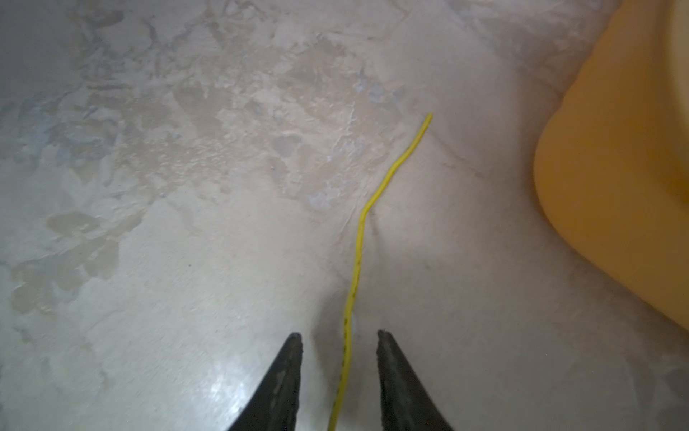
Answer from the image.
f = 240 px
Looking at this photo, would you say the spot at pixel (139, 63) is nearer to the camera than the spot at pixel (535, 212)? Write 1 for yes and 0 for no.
0
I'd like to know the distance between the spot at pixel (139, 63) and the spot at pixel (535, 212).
228 mm
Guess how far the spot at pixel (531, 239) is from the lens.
112 mm
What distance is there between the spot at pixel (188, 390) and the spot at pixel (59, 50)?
202 mm
